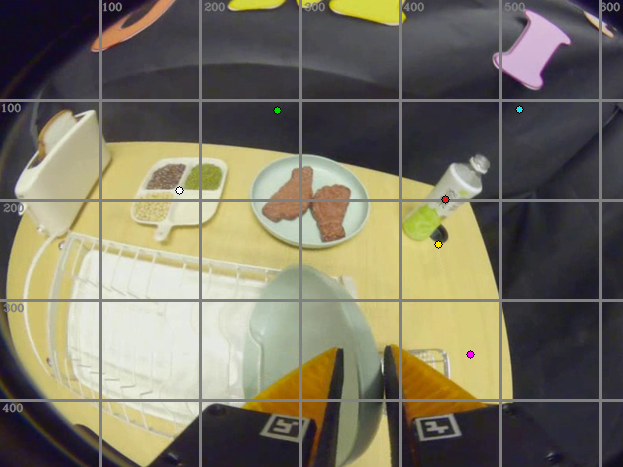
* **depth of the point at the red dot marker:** 35.5cm
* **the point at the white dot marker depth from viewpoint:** 42.5cm
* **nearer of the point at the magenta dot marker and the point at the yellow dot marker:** the point at the magenta dot marker
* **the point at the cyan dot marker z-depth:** 39.3cm
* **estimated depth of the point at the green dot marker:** 50.2cm
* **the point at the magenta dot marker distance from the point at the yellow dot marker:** 26.8cm
